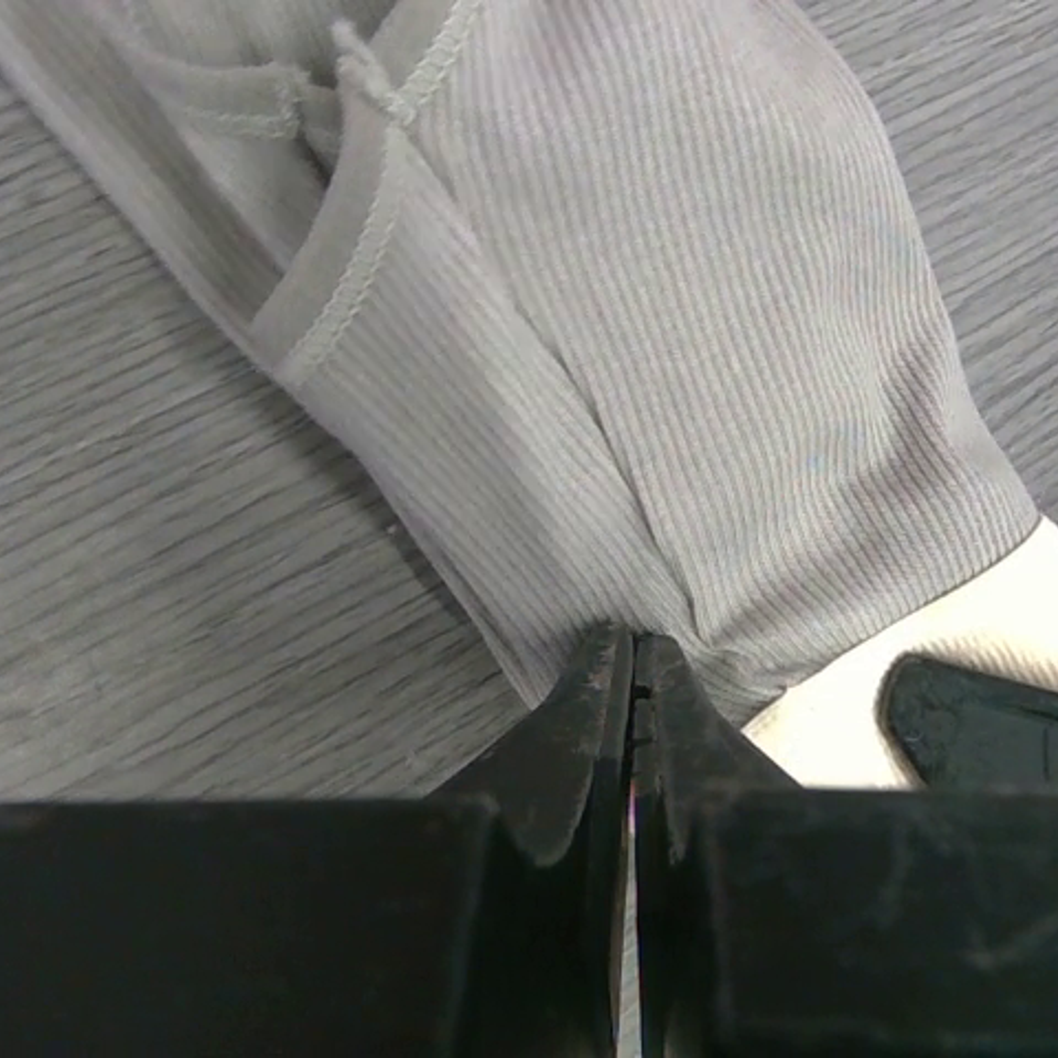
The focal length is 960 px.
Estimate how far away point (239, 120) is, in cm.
11.7
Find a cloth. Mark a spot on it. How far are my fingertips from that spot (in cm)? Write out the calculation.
Where the fingertips would meet: at (626, 649), depth ≈ 14.9 cm
Cloth: at (530, 219), depth ≈ 12.0 cm
Ahead = object depth - fingertip depth = 12.0 - 14.9 = -2.9 cm
Right of the fingertips ≈ -1.2 cm
Down from the fingertips ≈ -5.8 cm
Total distance = sqrt(ahead^2 + right^2 + down^2) = sqrt((-2.9)^2 + (-1.2)^2 + (-5.8)^2) = 6.6 cm
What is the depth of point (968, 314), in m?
0.166
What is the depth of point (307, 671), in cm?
13.8
